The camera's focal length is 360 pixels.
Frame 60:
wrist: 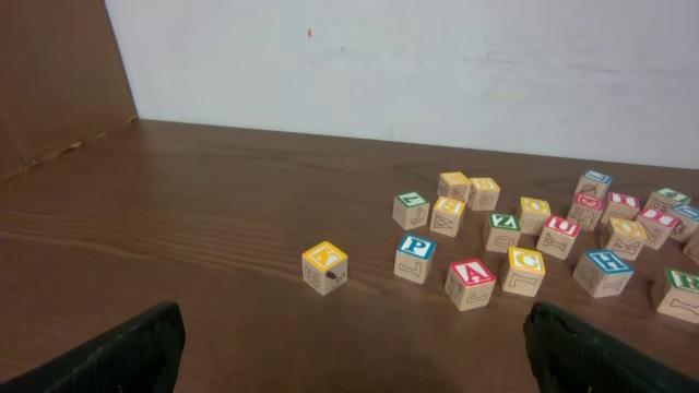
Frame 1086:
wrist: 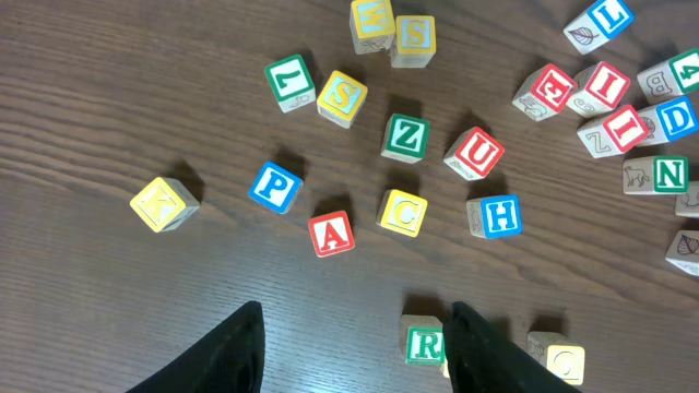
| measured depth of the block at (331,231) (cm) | 26.5 |
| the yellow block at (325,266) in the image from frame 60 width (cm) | 4.7 |
